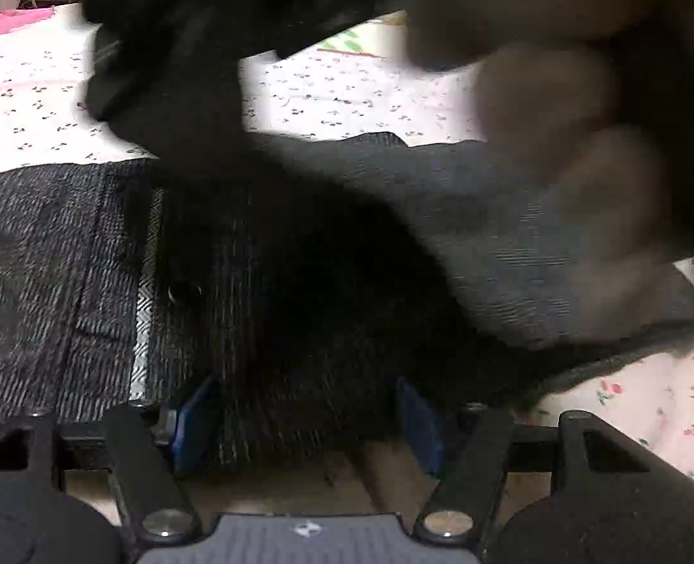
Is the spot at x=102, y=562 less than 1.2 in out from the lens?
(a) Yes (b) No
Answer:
(b) No
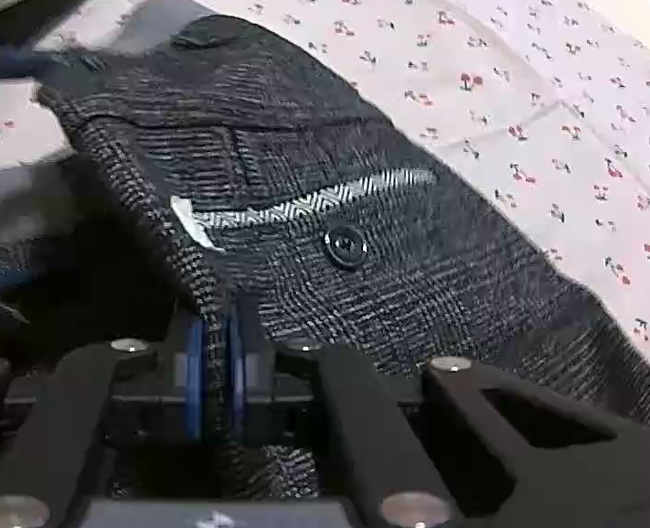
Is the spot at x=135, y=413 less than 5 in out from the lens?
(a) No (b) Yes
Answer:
(b) Yes
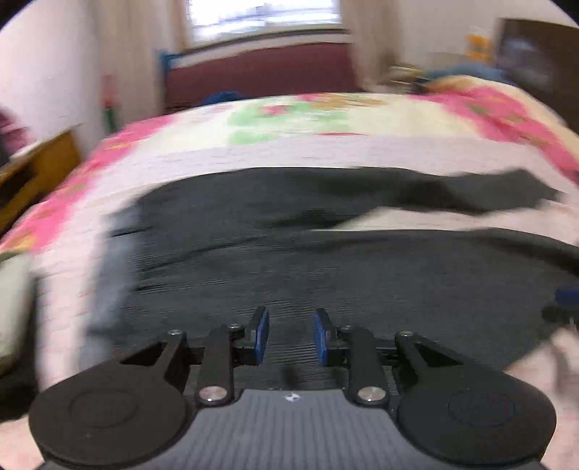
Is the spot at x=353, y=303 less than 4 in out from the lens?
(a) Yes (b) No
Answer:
(b) No
